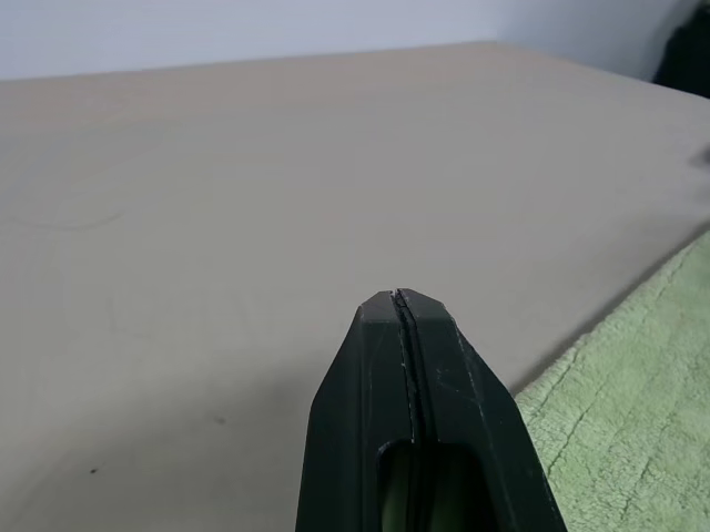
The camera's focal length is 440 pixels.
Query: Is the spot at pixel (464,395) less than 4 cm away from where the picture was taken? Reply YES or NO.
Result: NO.
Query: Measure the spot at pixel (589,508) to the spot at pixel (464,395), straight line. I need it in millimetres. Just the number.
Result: 107
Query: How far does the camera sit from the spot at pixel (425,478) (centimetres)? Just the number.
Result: 6.2
